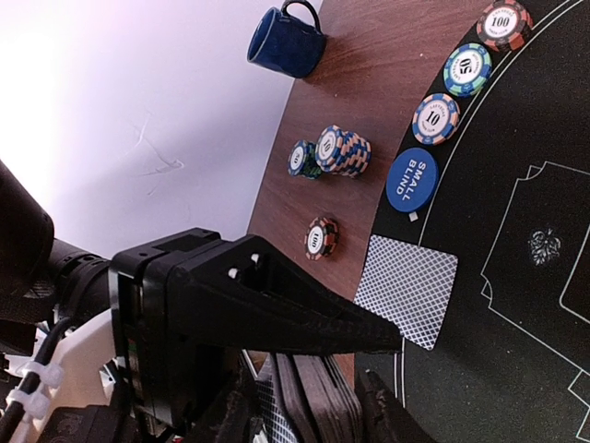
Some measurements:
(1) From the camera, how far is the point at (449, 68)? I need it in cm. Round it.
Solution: 19
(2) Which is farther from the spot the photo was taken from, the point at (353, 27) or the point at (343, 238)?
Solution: point at (353, 27)
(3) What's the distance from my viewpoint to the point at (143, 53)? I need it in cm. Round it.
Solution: 41
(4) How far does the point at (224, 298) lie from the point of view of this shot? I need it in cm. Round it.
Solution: 9
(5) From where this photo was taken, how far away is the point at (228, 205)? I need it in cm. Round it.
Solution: 56
